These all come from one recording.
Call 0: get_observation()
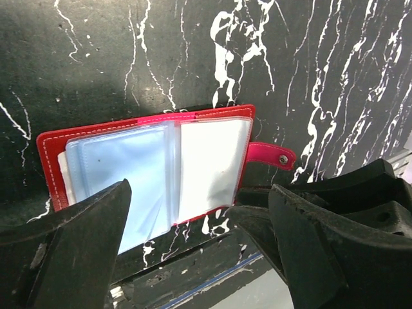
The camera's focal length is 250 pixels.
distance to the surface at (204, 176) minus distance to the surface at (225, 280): -11.2 cm
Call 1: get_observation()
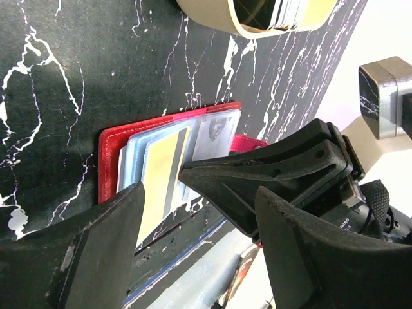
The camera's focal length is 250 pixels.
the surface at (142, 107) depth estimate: 15.7 cm
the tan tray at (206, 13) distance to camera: 12.5 cm
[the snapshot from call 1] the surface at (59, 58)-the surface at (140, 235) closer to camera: the surface at (59, 58)
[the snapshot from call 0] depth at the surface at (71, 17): 12.5 cm
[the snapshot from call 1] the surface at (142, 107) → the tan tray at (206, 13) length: 6.5 cm
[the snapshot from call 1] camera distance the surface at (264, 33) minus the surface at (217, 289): -53.6 cm
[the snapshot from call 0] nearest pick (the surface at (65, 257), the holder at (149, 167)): the surface at (65, 257)
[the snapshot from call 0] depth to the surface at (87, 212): 9.7 cm
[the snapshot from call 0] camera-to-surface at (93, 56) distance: 13.8 cm
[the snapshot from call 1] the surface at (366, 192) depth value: 18.9 cm
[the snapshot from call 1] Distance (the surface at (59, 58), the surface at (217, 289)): 70.8 cm
